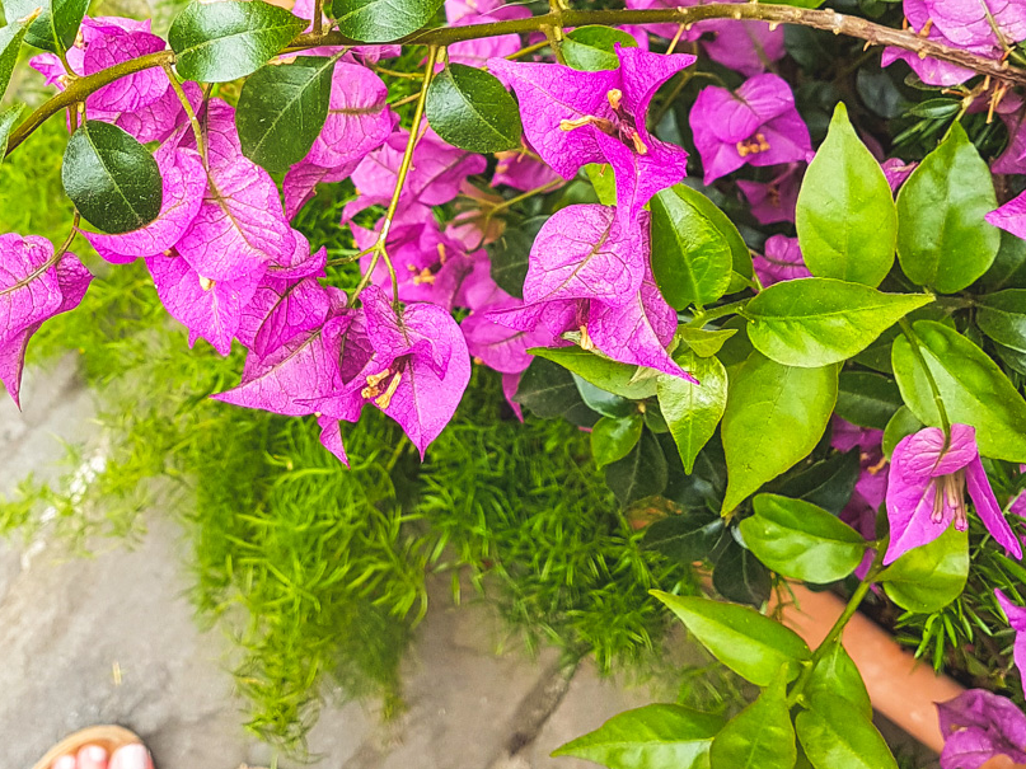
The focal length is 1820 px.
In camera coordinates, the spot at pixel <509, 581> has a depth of 97.6 cm.
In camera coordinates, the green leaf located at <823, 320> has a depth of 47.3 cm.
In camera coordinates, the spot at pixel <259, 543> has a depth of 99.0 cm.
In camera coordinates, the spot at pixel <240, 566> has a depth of 99.6 cm.
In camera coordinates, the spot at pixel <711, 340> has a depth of 49.1 cm.
